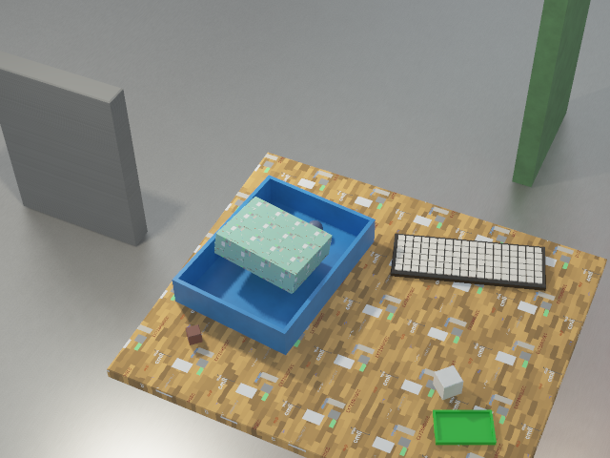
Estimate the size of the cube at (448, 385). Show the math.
Actual size ≈ 5.8 cm
Endpoints: (443, 369), (452, 395)
Size in the image = √((452 − 443)² + (395 − 369)²) = 28 px
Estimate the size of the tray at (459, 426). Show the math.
Actual size ≈ 12.4 cm
Endpoints: (434, 426), (494, 426)
Size in the image = 494 − 434 = 60 px
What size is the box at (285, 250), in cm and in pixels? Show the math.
Actual size ≈ 22.5 cm
Endpoints: (229, 220), (316, 267)
Size in the image = √((316 − 229)² + (267 − 220)²) = 99 px
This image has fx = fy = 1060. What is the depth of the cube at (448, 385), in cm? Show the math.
Distance = focal length × actual size / size in the image = 1060 × 5.8 / 28 = 219.6 cm
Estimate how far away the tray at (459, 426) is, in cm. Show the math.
Distance = focal length × actual size / size in the image = 1060 × 12.4 / 60 = 219.1 cm
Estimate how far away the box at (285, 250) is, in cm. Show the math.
Distance = focal length × actual size / size in the image = 1060 × 22.5 / 99 = 240.9 cm
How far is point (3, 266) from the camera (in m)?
3.562
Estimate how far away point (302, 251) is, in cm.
239.0
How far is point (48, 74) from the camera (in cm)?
325.7
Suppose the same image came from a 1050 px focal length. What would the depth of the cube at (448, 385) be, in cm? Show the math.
Distance = focal length × actual size / size in the image = 1050 × 5.8 / 28 = 217.5 cm
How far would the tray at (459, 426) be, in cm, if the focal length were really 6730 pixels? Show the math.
Distance = focal length × actual size / size in the image = 6730 × 12.4 / 60 = 1390.9 cm
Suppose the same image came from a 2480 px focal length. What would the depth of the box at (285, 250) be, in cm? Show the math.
Distance = focal length × actual size / size in the image = 2480 × 22.5 / 99 = 563.6 cm
